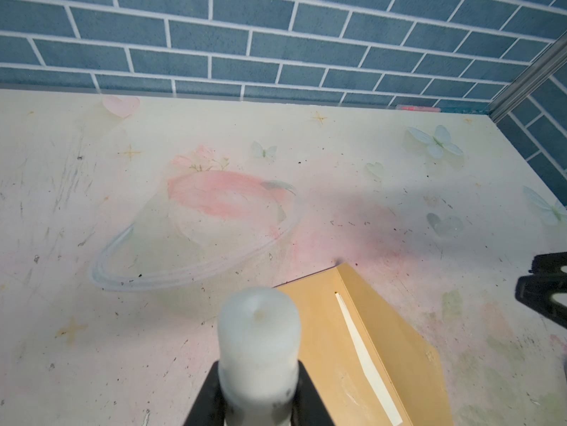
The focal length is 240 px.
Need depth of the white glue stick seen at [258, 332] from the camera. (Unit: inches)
2.3 in.
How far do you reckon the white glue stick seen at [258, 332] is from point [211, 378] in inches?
1.4 in.
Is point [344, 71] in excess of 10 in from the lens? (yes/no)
Yes.
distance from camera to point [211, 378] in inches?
3.0 in.
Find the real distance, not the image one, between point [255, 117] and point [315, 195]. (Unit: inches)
6.8 in.
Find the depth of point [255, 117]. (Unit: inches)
16.8 in.
